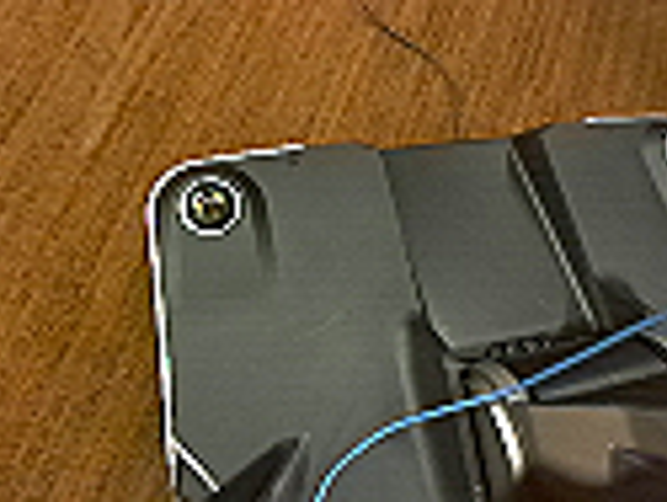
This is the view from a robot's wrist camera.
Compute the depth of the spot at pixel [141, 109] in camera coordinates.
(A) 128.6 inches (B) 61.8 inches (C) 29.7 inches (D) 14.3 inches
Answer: C
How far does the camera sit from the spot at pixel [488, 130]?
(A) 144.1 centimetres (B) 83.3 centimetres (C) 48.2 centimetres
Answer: B
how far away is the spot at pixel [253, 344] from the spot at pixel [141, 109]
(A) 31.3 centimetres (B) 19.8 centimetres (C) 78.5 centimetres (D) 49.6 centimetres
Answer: D
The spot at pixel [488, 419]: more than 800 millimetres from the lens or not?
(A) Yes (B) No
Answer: B
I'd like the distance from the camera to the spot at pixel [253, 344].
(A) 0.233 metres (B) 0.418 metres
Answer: B
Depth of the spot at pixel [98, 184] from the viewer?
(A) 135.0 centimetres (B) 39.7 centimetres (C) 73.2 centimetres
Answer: C
